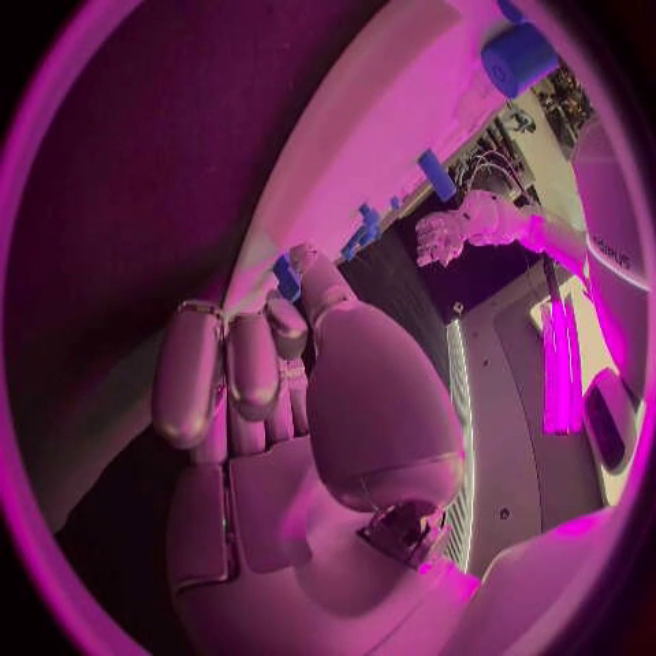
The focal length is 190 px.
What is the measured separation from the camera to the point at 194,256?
6.6 cm

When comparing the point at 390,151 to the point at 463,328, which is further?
the point at 463,328

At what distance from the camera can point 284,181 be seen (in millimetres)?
62

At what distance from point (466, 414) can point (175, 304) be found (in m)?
2.038

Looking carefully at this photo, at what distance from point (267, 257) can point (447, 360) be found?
2.517m

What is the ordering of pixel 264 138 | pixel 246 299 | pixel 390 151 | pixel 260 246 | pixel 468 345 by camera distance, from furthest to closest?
pixel 468 345
pixel 246 299
pixel 260 246
pixel 390 151
pixel 264 138

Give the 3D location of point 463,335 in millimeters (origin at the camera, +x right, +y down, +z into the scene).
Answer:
(1980, 101, 2147)

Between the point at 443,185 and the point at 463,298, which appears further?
the point at 463,298

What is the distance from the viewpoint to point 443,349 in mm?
2034

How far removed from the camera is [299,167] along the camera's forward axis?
0.058m

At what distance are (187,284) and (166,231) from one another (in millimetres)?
36

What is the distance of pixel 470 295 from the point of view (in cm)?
226.4

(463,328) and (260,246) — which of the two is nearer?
(260,246)

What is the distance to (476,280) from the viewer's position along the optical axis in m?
2.138

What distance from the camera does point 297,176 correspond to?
60 mm

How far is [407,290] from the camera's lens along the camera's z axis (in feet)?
6.140

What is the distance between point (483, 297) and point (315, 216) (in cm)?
322.8

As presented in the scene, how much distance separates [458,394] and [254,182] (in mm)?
2180

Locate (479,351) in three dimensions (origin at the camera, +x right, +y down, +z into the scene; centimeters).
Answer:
(186.8, 24.4, 173.2)

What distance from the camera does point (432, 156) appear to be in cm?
10.9

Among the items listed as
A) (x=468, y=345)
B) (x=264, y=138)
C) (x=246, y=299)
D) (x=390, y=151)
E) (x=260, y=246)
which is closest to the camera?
(x=264, y=138)

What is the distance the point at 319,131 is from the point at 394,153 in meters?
0.054

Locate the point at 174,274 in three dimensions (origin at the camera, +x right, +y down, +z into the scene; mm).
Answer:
(-65, -18, 63)
